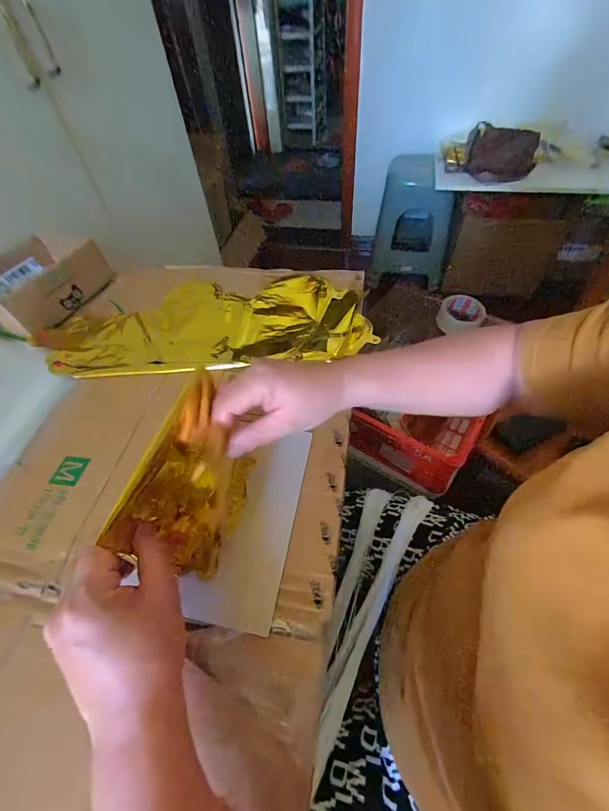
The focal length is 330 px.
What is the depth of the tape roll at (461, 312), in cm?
78.0
